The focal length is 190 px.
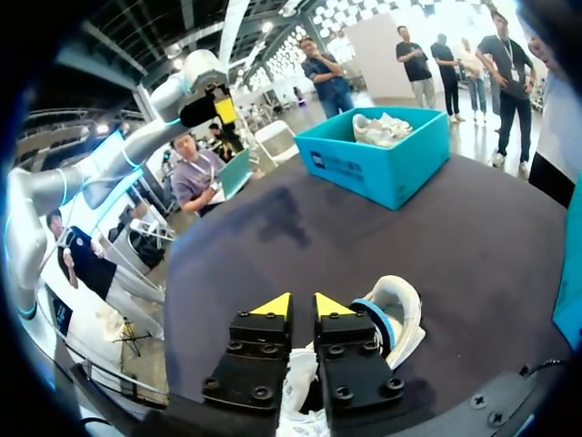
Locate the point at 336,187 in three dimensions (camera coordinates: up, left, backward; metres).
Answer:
(0.101, -0.092, -0.516)

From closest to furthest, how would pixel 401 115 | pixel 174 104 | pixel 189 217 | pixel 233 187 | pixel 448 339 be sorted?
pixel 448 339
pixel 174 104
pixel 401 115
pixel 233 187
pixel 189 217

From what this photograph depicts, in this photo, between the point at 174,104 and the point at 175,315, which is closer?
the point at 174,104

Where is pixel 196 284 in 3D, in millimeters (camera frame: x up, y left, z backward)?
(-167, 294, -450)

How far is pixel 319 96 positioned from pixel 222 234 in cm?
192.4

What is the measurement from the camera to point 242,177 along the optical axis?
4.579 ft

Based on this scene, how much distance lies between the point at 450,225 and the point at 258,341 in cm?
36.4

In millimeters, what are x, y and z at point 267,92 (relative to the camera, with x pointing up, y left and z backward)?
(4780, 1306, -5703)

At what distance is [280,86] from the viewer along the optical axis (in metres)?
5.678

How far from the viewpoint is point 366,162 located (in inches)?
13.66

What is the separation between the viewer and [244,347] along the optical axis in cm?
6.3

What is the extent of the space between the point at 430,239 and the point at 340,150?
0.264 metres

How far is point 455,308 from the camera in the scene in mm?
186

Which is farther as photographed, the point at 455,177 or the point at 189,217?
the point at 189,217

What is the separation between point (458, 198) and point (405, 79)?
546.7 centimetres

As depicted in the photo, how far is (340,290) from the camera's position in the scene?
29.4 cm

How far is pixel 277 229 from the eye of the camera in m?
0.480

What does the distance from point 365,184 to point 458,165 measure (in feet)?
0.967

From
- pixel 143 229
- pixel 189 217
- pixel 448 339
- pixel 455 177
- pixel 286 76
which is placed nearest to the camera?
pixel 448 339

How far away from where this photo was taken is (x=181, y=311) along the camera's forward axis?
1.287 ft

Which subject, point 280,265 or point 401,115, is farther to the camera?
point 401,115

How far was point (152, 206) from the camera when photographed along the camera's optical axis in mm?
3243

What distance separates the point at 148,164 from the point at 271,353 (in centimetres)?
538.4
